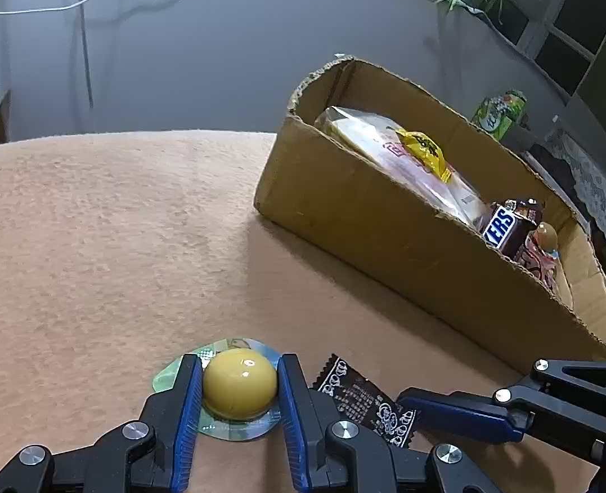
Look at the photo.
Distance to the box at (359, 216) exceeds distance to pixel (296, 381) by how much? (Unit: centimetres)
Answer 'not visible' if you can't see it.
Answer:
around 5.5 cm
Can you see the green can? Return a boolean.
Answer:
true
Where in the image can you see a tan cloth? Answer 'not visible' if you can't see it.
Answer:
(49, 266)
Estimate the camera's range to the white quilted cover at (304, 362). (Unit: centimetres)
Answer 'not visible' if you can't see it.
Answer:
not visible
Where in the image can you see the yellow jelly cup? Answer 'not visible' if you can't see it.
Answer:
(240, 387)
